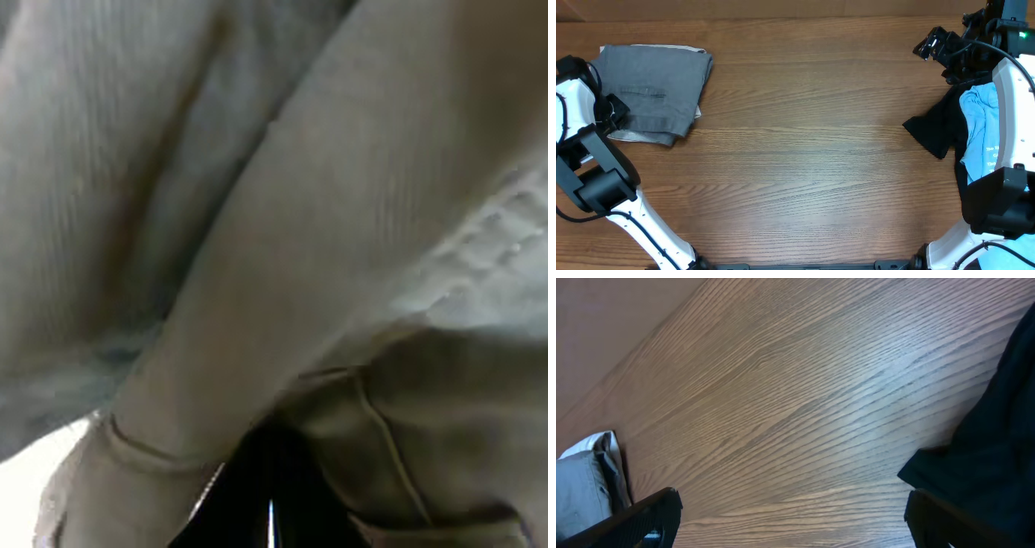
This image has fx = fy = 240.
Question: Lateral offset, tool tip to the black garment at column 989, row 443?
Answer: 184 millimetres to the right

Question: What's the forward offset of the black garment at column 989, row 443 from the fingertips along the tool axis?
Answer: Around 123 millimetres

